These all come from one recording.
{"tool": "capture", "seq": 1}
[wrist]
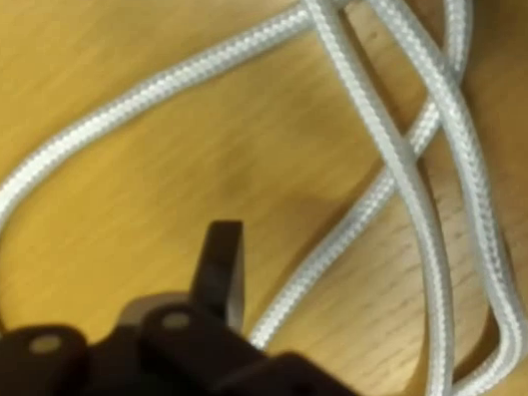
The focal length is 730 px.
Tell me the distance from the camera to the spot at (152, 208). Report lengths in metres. 0.189 m
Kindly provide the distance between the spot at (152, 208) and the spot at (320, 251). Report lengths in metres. 0.044 m
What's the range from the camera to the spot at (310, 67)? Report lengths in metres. 0.169 m
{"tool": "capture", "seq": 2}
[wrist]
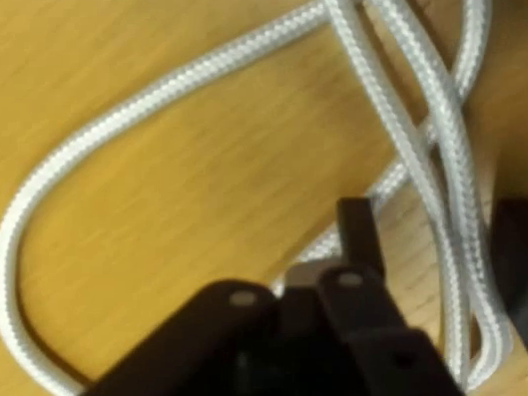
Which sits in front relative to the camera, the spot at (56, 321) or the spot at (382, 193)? the spot at (382, 193)
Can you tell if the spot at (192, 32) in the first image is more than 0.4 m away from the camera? no
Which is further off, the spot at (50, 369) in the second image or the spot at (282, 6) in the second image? the spot at (50, 369) in the second image
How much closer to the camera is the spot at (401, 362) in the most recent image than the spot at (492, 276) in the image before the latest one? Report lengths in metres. 0.078 m
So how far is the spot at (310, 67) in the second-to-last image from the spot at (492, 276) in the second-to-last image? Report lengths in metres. 0.067 m
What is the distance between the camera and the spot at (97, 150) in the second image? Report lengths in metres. 0.186 m
